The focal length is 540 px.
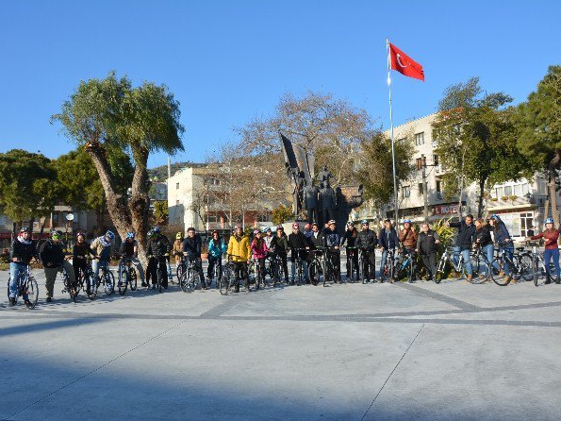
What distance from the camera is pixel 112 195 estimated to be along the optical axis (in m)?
21.6

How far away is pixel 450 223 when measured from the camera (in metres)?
15.8

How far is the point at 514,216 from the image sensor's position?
55.4 metres

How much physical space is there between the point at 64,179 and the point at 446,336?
162ft

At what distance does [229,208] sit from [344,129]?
17.7m

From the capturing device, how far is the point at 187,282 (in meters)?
14.3

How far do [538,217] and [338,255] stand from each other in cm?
4424

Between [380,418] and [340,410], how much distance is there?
1.27ft

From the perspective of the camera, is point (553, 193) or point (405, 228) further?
point (553, 193)

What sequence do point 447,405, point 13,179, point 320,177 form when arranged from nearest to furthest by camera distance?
point 447,405 → point 320,177 → point 13,179

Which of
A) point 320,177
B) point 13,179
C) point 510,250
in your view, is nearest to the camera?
point 510,250

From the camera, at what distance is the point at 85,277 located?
13445 millimetres

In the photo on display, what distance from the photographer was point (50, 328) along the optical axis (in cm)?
928

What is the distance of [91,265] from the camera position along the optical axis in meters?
14.1

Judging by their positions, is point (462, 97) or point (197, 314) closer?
point (197, 314)

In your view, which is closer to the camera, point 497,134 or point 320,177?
point 320,177

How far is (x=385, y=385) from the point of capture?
5628 millimetres

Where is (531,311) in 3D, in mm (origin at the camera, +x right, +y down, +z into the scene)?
(4460, 1786, 9661)

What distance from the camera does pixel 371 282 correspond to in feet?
50.1

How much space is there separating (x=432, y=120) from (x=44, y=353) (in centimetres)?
5371

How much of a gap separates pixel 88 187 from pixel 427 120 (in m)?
35.4

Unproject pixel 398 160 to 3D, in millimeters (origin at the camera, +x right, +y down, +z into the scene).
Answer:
(10693, -4495, 49145)

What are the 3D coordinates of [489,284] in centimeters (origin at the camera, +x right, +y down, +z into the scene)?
(534, 189, 1385)
